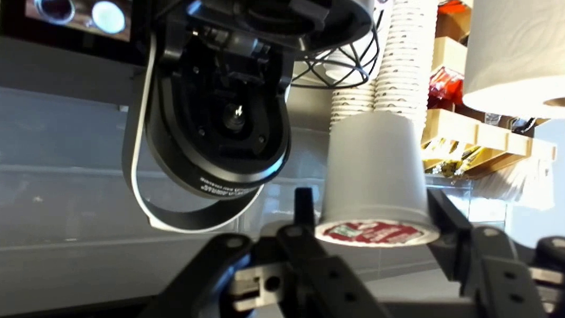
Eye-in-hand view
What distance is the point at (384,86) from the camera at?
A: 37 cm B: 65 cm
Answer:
B
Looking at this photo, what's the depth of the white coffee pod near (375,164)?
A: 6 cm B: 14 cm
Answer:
B
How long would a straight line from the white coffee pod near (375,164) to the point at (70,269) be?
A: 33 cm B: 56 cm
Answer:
B
